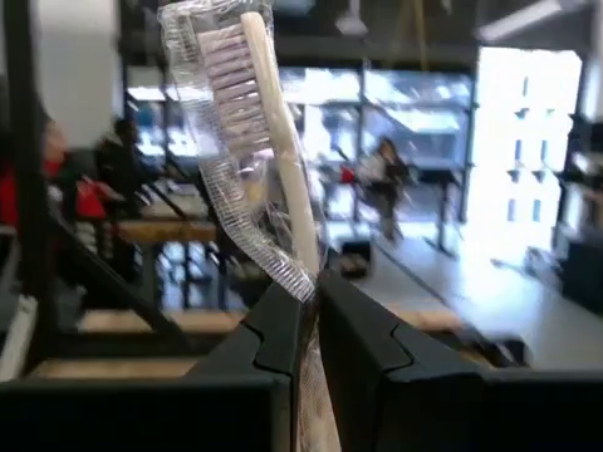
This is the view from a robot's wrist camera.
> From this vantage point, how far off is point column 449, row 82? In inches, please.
The camera is 172.1 in from point column 449, row 82.
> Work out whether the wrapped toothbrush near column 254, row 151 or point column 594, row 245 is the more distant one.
Point column 594, row 245 sits farther back.
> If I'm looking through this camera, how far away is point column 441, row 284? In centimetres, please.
I'd estimate 327.2 cm.
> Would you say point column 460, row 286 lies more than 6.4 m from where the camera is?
No.
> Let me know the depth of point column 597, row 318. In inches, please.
Around 110.3 in.
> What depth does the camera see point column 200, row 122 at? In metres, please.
Maybe 0.096 m.
